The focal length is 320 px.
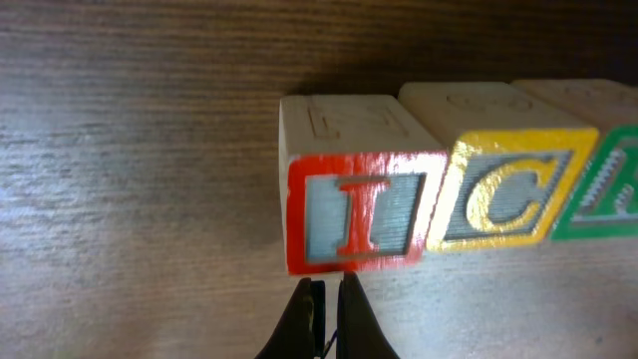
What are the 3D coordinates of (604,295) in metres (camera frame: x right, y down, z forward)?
(0.133, 0.054, 0.150)

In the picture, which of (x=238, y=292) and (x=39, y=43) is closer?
(x=39, y=43)

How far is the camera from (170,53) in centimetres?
7.1

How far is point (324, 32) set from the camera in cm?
7.3

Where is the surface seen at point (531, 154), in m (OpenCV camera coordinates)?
(0.040, -0.005, 0.061)

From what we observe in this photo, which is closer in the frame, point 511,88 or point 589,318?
point 511,88

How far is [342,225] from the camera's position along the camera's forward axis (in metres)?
0.064

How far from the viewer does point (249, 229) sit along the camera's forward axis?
10.1cm

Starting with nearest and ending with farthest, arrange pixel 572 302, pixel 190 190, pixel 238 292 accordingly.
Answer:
pixel 190 190 → pixel 238 292 → pixel 572 302

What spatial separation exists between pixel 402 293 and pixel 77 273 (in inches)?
4.50

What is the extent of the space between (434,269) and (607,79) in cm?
8.0

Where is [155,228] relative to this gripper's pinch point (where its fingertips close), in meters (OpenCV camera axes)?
(-0.048, -0.019, 0.001)

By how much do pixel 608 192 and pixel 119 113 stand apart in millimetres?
112

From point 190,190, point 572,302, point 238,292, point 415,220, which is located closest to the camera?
point 415,220

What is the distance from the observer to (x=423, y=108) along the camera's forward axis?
71 mm

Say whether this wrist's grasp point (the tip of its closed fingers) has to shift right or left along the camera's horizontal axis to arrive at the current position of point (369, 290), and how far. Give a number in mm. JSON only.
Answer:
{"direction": "right", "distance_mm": 20}

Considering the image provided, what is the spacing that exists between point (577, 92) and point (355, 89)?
5.4 cm

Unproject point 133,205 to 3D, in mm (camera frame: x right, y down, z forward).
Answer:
(-53, 7, 91)

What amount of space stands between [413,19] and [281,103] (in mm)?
36

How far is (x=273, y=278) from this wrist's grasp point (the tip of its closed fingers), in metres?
0.025

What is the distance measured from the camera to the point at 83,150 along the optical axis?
0.263ft

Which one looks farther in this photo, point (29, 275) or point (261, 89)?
point (29, 275)

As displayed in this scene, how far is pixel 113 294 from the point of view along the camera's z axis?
0.109 metres

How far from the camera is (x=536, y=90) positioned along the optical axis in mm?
79

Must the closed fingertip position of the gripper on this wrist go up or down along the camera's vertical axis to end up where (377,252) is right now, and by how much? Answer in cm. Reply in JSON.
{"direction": "up", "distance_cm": 1.8}

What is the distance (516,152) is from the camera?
0.198 ft

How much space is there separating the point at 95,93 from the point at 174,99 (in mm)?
17
